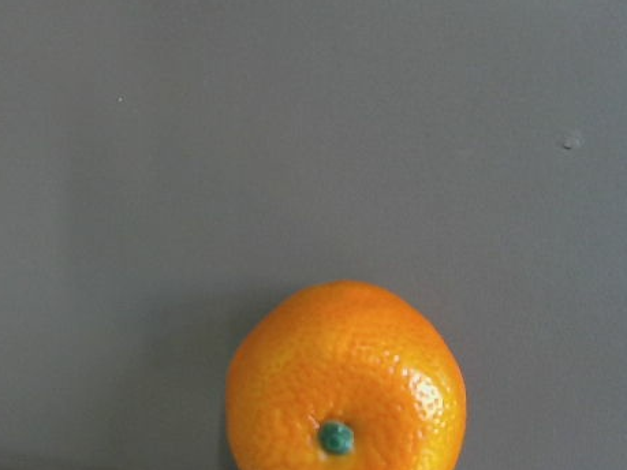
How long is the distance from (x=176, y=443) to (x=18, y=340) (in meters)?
0.071

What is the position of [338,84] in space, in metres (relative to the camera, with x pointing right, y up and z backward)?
(0.009, 0.053, -0.221)

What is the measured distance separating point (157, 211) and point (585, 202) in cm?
14.8

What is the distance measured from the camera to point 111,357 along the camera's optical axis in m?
0.232

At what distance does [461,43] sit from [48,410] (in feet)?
0.658

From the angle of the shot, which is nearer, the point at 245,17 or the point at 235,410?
the point at 235,410

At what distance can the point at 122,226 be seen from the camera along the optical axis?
0.229 meters

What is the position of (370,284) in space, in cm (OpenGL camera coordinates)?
(1.8, -1.6, -20.3)

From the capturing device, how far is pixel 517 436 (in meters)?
0.224

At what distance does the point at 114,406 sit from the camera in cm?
23.3

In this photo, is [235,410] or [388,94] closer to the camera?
[235,410]

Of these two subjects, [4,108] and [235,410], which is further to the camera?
[4,108]

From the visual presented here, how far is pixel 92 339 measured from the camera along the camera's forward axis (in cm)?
23.2

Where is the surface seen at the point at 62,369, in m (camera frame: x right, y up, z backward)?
(-0.094, -0.051, -0.234)

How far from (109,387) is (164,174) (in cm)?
8.2

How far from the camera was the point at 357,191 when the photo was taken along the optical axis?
22.3cm

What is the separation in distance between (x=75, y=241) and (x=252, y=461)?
10.8cm

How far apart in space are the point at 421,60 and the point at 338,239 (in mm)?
68

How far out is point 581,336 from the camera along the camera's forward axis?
221 mm

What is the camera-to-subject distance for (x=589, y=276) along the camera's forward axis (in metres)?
0.219

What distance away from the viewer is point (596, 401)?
0.222m
